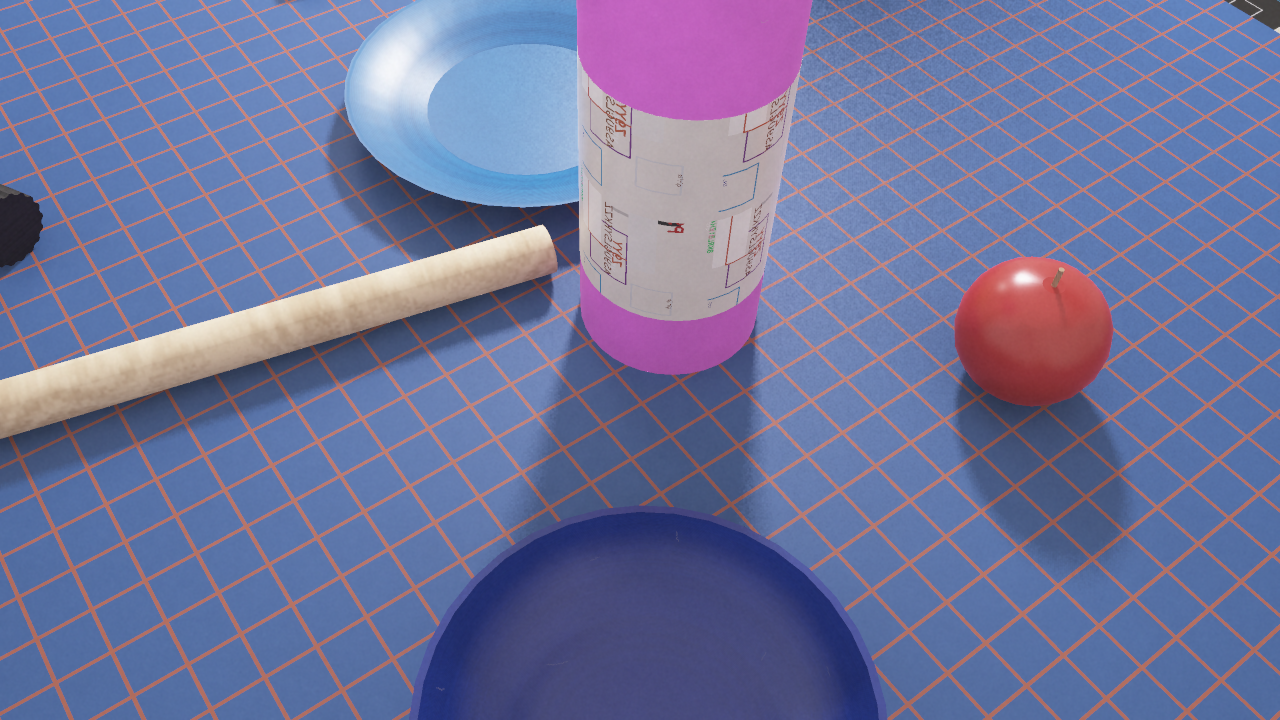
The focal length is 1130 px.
What's the distance from my viewpoint to the plate seen at column 473, row 99? Measure in m.
Answer:
approximately 0.651 m
What's the distance from my viewpoint to the point at column 581, row 301? Measure in m.
Answer:
approximately 0.551 m
What's the distance from my viewpoint to the point at column 710, row 433? Measure in m.
Answer:
approximately 0.519 m
